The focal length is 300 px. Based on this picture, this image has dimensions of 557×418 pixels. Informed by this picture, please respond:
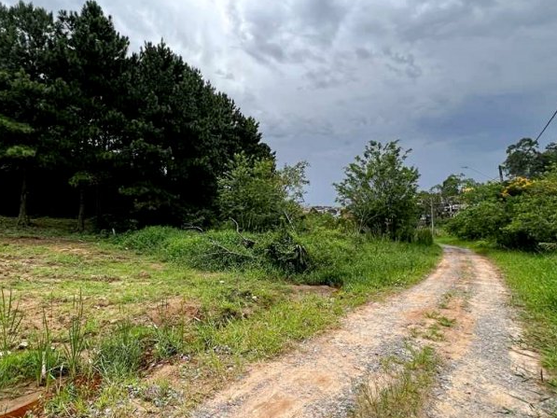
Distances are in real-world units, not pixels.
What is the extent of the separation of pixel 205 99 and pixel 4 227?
34.5 ft

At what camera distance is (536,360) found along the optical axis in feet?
11.5

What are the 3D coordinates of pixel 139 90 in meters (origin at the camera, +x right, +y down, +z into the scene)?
(-5.50, -4.68, 11.10)

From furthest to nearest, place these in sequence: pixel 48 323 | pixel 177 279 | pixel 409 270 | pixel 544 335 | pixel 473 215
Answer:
pixel 473 215 > pixel 409 270 > pixel 177 279 > pixel 544 335 > pixel 48 323

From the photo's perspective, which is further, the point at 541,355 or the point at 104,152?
the point at 104,152

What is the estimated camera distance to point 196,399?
8.08 feet

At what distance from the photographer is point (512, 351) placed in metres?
3.71

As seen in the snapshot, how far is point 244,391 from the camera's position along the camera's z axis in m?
2.62

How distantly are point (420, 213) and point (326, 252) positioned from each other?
13.6 meters

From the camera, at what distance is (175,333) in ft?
11.5

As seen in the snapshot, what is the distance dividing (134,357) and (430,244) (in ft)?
57.7

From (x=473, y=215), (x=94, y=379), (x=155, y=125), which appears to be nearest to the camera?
(x=94, y=379)

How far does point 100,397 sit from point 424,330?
3.78 metres

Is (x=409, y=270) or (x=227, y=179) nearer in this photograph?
(x=409, y=270)

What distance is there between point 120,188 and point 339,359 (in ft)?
35.1

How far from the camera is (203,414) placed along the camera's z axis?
7.50ft

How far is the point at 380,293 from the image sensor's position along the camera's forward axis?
6.26 meters

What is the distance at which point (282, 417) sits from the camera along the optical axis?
7.51 ft

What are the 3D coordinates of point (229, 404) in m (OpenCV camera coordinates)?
(-0.40, 1.53, 2.43)

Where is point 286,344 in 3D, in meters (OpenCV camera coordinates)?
(0.06, 1.54, 3.58)

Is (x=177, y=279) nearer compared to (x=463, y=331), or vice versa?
(x=463, y=331)

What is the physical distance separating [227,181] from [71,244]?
6.07 metres

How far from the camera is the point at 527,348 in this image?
381 centimetres
